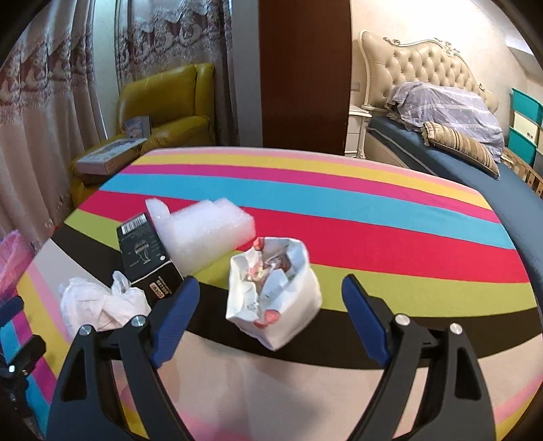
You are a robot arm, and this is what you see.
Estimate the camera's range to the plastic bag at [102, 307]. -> Around 3.4 in.
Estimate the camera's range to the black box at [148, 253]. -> Around 5.6 in.
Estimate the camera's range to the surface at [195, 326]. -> Around 5.4 in.
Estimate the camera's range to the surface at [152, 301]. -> Around 5.5 in.
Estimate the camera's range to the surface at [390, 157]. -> Around 48.2 in.
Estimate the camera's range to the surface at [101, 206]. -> Around 10.9 in.
